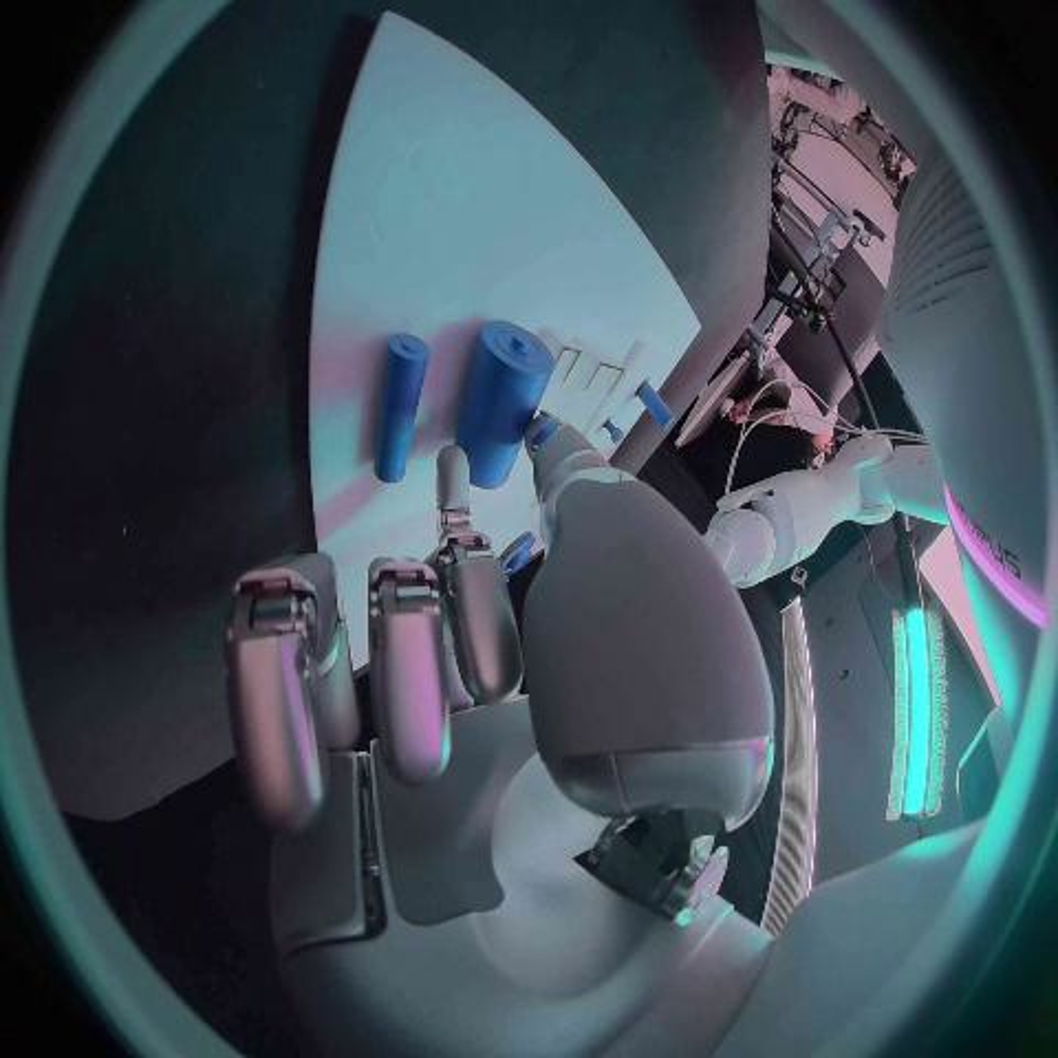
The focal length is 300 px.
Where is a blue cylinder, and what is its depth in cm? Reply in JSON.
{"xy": [512, 369], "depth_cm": 10.6}
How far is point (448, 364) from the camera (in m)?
0.119
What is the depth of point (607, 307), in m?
0.161
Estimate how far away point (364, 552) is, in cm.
16.4
